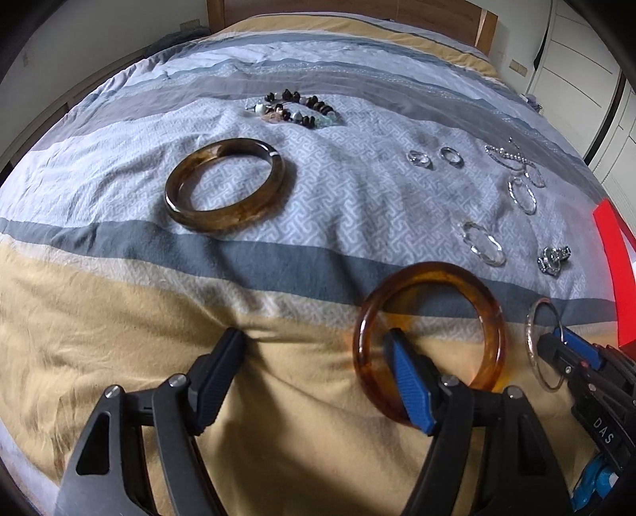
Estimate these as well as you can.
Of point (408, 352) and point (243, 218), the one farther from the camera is point (243, 218).
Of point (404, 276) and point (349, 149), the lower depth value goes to point (404, 276).
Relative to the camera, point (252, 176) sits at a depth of 14 centimetres.
